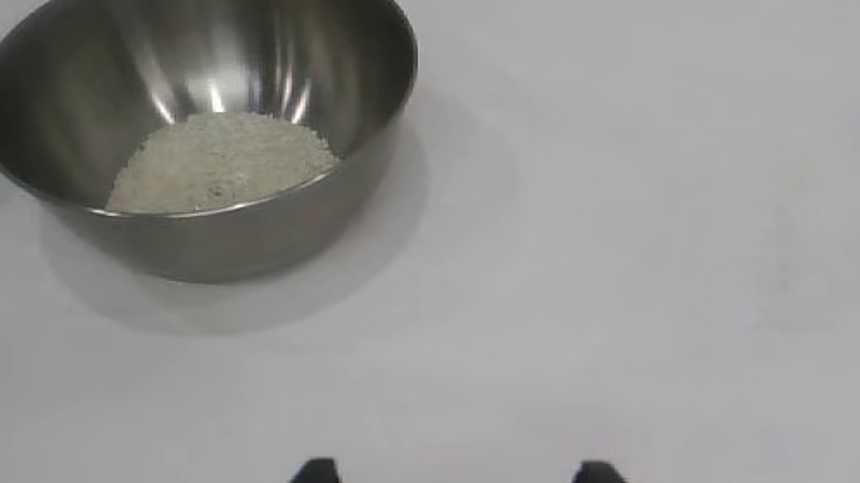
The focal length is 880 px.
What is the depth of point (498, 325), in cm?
39.4
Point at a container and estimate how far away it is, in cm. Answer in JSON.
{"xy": [199, 106], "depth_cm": 47.3}
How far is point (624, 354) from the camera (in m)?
0.383
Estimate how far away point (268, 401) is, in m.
0.370
